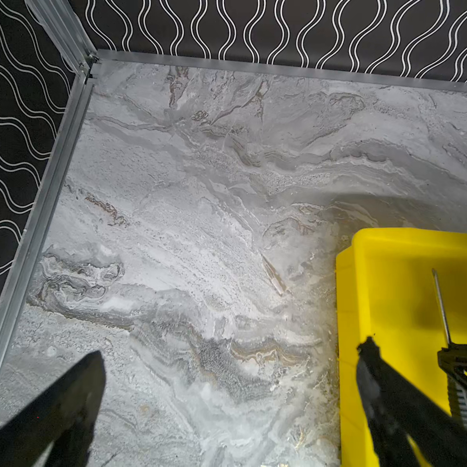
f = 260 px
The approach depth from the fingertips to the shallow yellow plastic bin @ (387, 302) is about 17.2 cm.
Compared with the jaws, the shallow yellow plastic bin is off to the right.
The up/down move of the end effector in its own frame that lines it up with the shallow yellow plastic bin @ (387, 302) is 12.8 cm down.
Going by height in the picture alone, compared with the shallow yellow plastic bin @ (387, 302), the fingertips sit lower.
